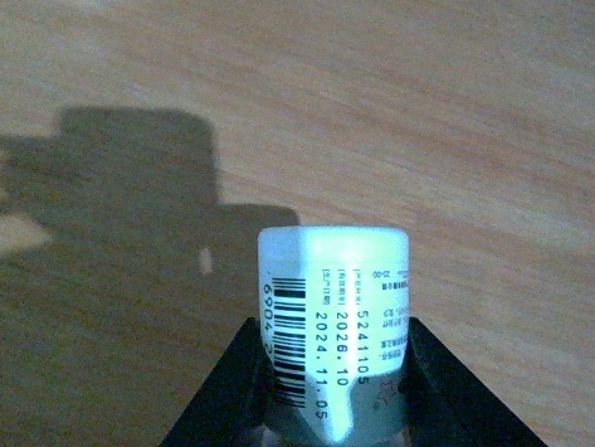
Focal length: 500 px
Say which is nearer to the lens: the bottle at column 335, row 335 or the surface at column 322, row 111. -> The bottle at column 335, row 335.
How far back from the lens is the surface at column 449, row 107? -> 21.0 cm.
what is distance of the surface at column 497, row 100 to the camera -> 22.2 cm.
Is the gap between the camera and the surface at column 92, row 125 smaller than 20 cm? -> Yes.
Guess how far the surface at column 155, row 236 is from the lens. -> 14.6 cm.
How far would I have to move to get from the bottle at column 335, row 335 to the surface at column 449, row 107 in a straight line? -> 15.4 cm.
